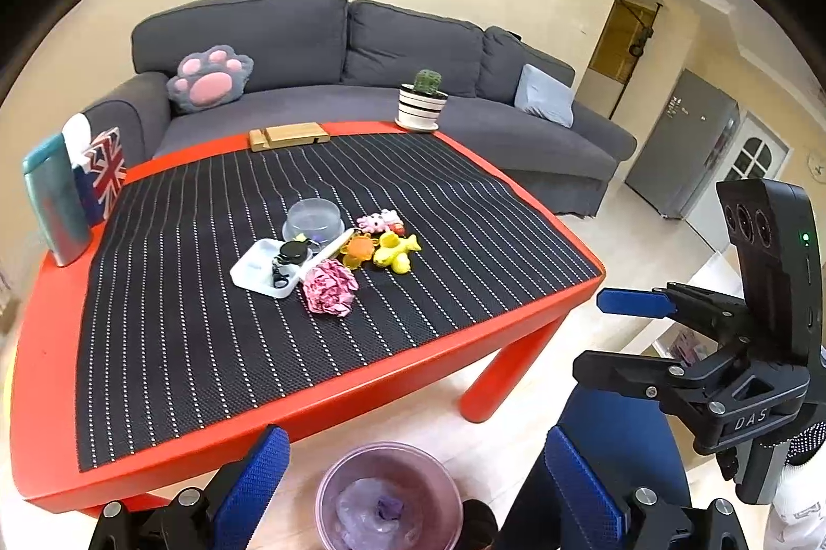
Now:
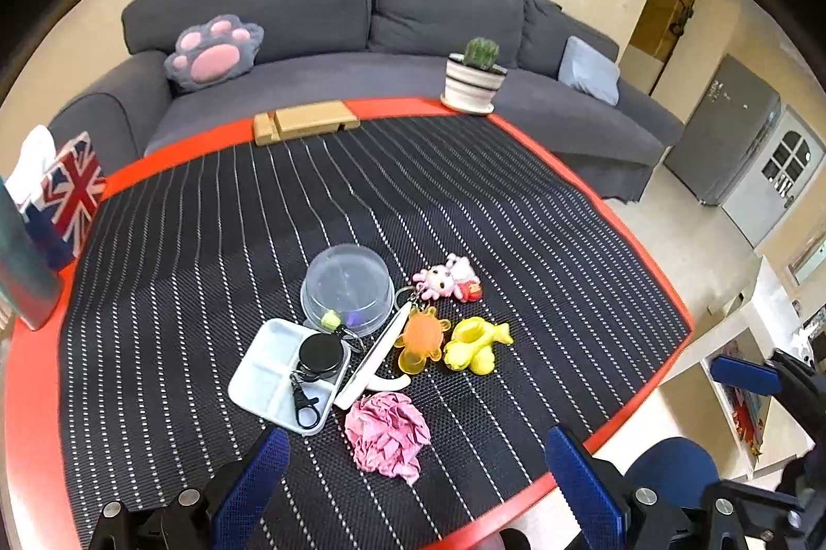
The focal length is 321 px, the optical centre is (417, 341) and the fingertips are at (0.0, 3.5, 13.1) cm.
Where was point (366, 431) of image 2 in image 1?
[315, 275]
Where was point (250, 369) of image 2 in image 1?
[245, 267]
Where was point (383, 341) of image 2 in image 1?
[332, 244]
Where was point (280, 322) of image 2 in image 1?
[267, 240]
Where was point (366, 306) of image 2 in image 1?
[323, 227]
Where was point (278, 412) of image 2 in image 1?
[261, 286]
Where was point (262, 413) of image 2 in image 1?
[250, 288]
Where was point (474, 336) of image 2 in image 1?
[393, 243]
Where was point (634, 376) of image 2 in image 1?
[535, 291]
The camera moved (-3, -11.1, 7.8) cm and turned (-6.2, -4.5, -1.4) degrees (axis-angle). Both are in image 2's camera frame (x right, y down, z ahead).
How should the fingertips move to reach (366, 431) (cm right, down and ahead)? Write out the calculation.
In image 1: (315, 275)
Lens distortion: small
With the camera's turn undone = (315, 275) rotated by (6.2, 4.5, 1.4) degrees = (342, 237)
Disparity in y = 237 - 431 = -194 px
Pixels from centre = 237 - 341 = -104 px
Depth = (focal length * move down - pixels from centre * move ahead) / disparity = (321 * (-11.1) - (-104) * 7.8) / (-194) = (-3563.1 - (-811.2)) / (-194) = -2751.9 / (-194) = 14.2 cm
Right of the camera = (x - centre x) * depth / focal length = (366 - 417) * 14.2 / 321 = -2.3 cm
Down from the camera = (y - centre y) * depth / focal length = (431 - 341) * 14.2 / 321 = 4.0 cm
From the fingertips = (right, down, depth) - fingertips = (-2.3, 4.0, 14.2) - (0.0, 3.5, 13.1) = (-2.3, 0.5, 1.1) cm
Between the fingers? maybe
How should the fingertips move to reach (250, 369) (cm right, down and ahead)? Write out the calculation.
In image 1: (245, 267)
Lens distortion: too large to triangulate
Depth by eye ~ 16.0 cm
Right of the camera ~ -9.2 cm
Down from the camera ~ 1.5 cm
From the fingertips = (right, down, depth) - fingertips = (-9.2, 1.5, 16.0) - (0.0, 3.5, 13.1) = (-9.2, -2.0, 2.9) cm
Between the fingers? no
